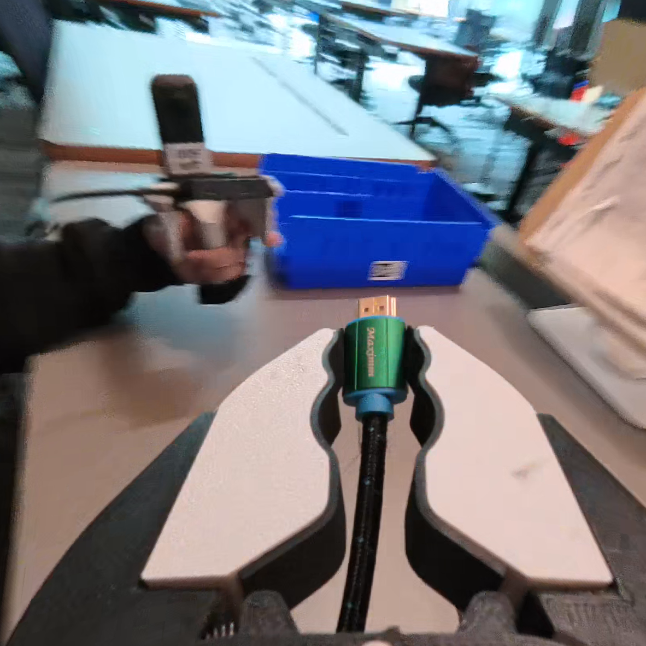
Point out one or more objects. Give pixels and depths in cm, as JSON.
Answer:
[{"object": "green HDMI plug", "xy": [373, 358], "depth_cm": 13.0}]

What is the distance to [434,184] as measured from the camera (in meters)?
0.736

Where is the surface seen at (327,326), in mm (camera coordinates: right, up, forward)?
(12, -8, 528)

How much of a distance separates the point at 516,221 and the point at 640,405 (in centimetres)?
264.7

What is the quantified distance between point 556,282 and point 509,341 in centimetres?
9.7

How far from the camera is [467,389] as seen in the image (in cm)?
9.6

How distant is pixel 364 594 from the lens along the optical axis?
0.325 feet

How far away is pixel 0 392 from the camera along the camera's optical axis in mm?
493

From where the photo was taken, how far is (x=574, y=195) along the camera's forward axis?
1.661ft

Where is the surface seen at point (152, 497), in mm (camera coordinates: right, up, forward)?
(-28, -30, 77)

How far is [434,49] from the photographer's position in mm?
3177

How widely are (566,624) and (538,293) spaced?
27.05 inches

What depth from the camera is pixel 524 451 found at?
0.078 meters

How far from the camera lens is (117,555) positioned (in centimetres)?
6.7
